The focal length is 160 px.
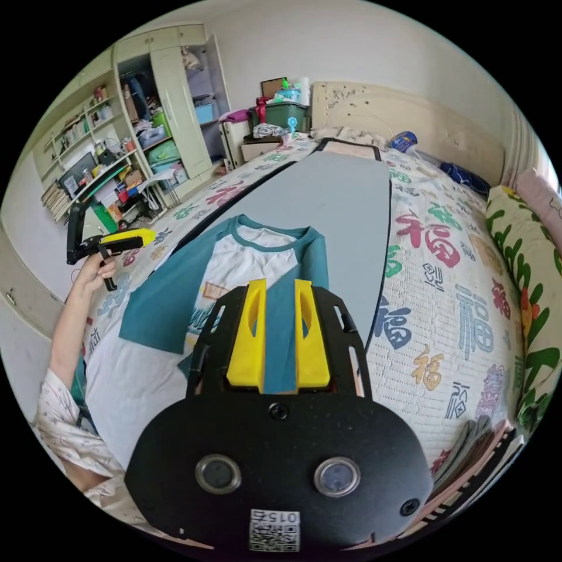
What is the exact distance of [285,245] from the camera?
0.411 metres

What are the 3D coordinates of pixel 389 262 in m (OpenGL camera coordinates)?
(0.280, 0.057, -0.362)

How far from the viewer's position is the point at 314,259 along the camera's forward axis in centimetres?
34.9

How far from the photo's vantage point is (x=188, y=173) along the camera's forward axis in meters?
2.176

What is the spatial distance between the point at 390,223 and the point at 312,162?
69.3 cm

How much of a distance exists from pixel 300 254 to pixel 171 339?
0.350m

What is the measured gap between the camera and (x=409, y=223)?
0.437 metres

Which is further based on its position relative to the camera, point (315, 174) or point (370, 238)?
point (315, 174)

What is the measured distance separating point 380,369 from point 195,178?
10.870 feet

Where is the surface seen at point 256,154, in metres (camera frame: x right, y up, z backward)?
(-0.269, 1.582, -1.625)

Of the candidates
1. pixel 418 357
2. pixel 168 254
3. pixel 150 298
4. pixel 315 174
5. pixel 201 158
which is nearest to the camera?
pixel 418 357

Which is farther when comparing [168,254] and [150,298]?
[168,254]

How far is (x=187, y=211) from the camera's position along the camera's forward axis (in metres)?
0.697

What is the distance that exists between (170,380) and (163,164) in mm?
3022

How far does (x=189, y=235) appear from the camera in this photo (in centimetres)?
51.9

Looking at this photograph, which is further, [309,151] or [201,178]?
[201,178]

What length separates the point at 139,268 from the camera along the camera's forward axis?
19.67 inches

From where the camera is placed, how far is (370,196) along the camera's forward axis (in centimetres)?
53.5

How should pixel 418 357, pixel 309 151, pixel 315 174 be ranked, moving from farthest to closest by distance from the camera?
pixel 309 151, pixel 315 174, pixel 418 357

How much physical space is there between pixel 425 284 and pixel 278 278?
36.6 centimetres

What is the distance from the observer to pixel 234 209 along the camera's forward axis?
0.575 metres

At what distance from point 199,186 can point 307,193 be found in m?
2.720

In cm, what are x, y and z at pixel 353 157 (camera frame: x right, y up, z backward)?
(52.3, 89.2, -88.5)
